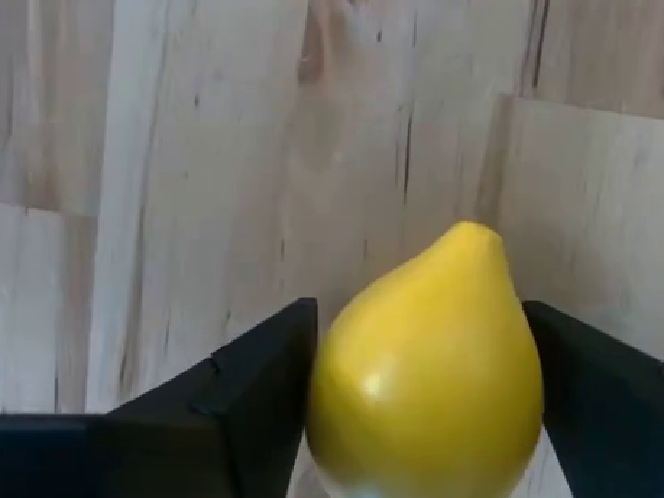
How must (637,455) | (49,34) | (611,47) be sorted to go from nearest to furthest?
(637,455), (611,47), (49,34)

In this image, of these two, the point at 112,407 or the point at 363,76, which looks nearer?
the point at 363,76

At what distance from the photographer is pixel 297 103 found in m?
0.106

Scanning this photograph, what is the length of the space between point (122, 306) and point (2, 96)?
0.057 metres

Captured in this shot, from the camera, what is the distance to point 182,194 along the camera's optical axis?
0.375 ft

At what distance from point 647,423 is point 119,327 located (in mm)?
115

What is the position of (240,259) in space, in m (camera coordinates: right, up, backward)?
(-0.021, -0.003, -0.114)

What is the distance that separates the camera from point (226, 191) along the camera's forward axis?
11.2 centimetres

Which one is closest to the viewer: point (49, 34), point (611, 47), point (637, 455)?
point (637, 455)

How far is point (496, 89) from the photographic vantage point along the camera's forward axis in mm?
99

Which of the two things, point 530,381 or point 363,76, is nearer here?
point 530,381

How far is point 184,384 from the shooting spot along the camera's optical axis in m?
0.069

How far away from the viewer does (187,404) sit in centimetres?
6.4

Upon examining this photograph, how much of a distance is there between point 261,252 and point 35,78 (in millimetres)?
66

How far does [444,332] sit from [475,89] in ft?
0.180

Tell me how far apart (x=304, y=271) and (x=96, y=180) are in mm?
54

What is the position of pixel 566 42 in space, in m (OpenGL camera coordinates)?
(0.050, 0.044, -0.095)

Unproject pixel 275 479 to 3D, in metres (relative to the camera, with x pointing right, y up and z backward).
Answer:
(-0.009, -0.038, -0.079)

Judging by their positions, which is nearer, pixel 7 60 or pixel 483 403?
pixel 483 403

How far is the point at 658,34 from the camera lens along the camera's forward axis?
0.300 feet

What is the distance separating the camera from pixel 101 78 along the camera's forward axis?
11.3 cm

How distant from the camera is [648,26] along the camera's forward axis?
0.300 ft

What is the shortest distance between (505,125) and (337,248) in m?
0.047
